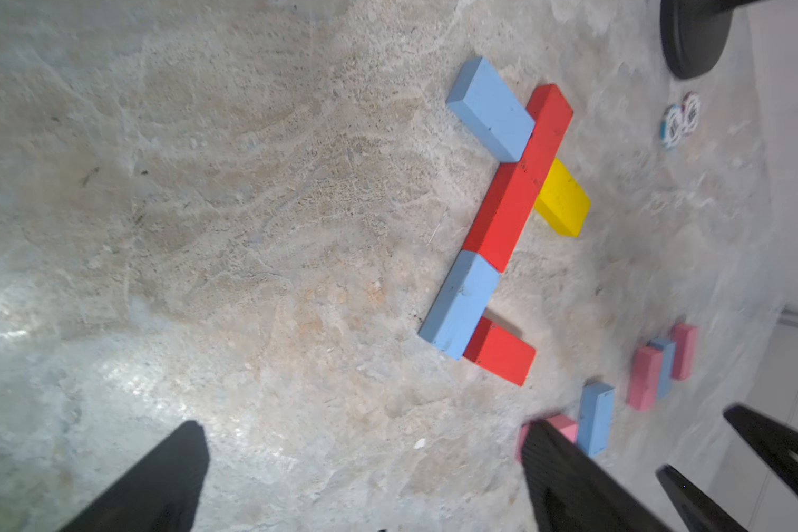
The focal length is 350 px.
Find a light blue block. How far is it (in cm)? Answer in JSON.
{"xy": [596, 396], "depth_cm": 31.1}
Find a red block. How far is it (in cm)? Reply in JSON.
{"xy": [494, 234], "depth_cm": 21.4}
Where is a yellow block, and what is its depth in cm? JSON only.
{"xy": [561, 203], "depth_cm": 24.5}
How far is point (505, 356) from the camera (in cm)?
24.0
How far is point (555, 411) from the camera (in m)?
0.298
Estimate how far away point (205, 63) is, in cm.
13.8
